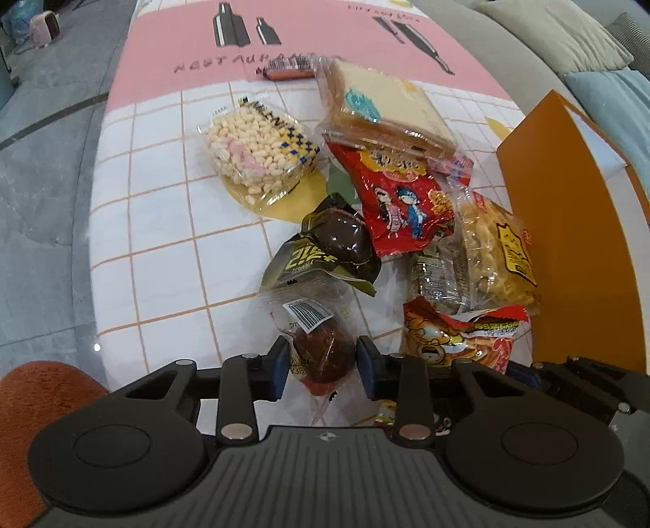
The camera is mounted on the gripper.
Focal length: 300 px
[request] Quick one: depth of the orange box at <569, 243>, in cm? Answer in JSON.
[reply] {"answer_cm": 19}
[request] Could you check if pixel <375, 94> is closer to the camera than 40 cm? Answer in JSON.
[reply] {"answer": true}
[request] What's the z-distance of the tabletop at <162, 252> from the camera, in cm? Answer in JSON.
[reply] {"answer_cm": 18}
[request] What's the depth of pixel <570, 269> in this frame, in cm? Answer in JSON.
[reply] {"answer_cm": 19}
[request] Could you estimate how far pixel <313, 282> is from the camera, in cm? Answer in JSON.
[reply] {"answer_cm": 16}
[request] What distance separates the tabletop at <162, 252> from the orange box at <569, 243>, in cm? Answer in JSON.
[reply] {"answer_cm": 31}
